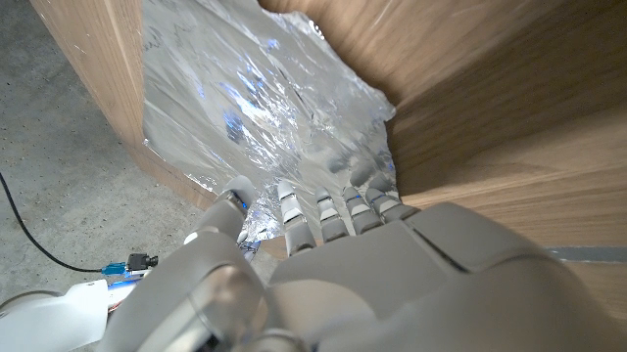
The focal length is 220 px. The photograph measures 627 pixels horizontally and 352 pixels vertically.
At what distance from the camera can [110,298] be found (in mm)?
299

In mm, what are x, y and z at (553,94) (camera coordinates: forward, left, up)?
(92, -103, 34)

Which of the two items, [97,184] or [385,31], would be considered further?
[97,184]

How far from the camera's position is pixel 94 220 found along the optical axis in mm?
639

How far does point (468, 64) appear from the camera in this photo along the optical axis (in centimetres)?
9.7

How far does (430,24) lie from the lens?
0.301 ft

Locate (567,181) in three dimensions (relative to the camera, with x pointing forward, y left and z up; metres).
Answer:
(0.115, -0.136, 0.000)

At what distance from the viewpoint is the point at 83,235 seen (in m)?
0.620

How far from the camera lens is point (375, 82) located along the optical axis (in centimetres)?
12.1

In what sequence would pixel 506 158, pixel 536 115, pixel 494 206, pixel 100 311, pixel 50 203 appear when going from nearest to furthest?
pixel 536 115, pixel 506 158, pixel 494 206, pixel 100 311, pixel 50 203

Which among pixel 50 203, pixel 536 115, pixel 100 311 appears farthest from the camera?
pixel 50 203

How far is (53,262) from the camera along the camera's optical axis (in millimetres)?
577

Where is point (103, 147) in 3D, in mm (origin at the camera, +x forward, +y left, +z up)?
(693, 653, 101)

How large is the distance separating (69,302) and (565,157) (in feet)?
1.562

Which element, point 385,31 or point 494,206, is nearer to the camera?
point 385,31

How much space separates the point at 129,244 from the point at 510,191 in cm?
87.2

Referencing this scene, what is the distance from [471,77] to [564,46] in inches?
1.10

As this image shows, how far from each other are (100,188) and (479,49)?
2.992 feet

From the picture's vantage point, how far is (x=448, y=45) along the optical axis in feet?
0.313

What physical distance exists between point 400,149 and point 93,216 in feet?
2.817

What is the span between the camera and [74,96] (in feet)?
2.268

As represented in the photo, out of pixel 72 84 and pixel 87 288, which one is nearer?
pixel 87 288

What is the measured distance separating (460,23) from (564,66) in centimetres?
4.1
